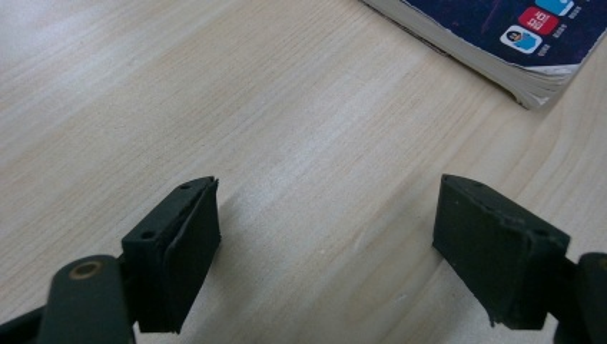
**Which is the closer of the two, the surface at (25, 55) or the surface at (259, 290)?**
surface at (259, 290)

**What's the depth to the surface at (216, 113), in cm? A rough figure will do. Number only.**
12

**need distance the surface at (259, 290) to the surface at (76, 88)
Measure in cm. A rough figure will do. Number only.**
11

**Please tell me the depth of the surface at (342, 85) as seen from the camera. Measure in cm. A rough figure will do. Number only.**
13

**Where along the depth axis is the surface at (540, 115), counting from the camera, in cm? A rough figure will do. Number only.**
12

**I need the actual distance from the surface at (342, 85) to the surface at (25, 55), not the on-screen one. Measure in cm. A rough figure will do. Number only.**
14

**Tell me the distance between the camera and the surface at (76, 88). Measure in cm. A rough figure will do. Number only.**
13

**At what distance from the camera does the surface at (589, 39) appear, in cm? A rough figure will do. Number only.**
12

